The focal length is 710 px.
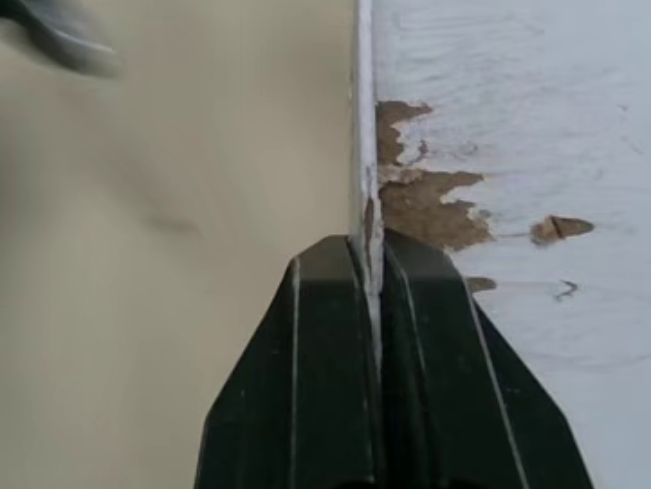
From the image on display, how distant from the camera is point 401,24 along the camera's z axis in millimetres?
123

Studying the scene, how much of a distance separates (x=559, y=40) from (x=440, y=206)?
3.7 centimetres

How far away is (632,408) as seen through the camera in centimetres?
10.1

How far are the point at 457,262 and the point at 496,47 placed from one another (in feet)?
0.128

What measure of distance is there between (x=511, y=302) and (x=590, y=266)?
1.3cm

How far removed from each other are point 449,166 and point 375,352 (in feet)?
0.163

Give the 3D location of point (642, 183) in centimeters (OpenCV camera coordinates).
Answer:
(5.0, -1.0, 11.3)

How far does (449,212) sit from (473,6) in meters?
0.039

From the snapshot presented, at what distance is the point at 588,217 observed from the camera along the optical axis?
110 millimetres

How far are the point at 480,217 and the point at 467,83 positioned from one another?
0.024 m

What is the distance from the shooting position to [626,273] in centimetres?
10.8

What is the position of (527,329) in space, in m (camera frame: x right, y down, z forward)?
(0.030, 0.012, 0.106)

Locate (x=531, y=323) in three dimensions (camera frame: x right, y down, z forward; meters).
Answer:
(0.030, 0.012, 0.106)

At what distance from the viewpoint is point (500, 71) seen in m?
0.120

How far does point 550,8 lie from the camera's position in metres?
0.123

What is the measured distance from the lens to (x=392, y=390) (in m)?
0.070

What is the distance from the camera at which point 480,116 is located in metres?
0.117

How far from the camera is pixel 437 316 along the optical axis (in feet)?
0.235
